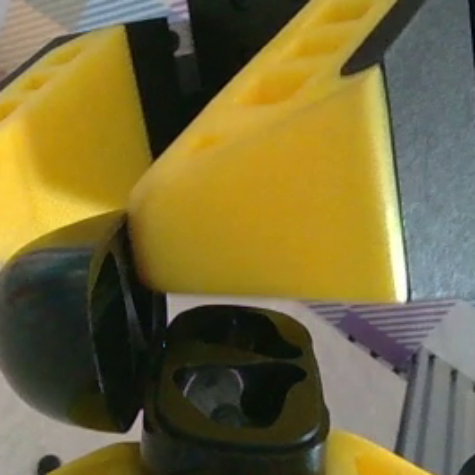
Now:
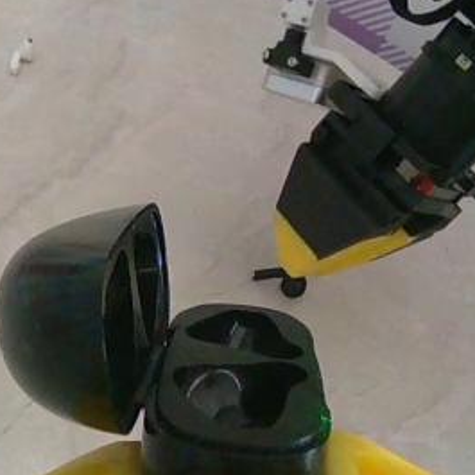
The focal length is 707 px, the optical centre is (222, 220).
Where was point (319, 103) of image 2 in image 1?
hidden
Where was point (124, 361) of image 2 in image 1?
on the gripper
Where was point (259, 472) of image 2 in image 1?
on the gripper
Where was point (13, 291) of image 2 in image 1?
on the gripper
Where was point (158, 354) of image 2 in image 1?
on the gripper
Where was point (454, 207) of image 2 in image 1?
hidden
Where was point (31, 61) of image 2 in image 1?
out of view
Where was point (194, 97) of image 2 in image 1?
out of view
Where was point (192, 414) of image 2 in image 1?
on the gripper
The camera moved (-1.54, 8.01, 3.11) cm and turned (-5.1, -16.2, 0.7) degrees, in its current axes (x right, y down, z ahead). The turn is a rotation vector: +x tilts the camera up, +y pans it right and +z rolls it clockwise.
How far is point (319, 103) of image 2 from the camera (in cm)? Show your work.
Match in image 1: hidden, so can't triangulate
Depth by eye ≈ 38.5 cm
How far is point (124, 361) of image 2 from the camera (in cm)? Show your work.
Match in image 1: it moves with the camera, so can't triangulate
Depth by eye ≈ 8.2 cm
